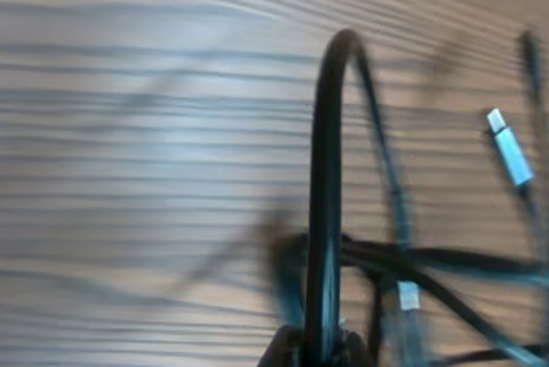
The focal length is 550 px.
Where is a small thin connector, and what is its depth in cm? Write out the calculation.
Position in the image: (511, 153)
Edges: (491, 110), (525, 184)
Size in the image = √((525 − 491)² + (184 − 110)²) = 81 px
Actual size ≈ 4.9 cm
Depth = focal length × actual size / size in the image = 550 × 4.9 / 81 = 33.3 cm
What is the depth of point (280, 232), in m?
0.261
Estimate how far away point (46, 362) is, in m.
0.223
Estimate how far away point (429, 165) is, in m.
0.293
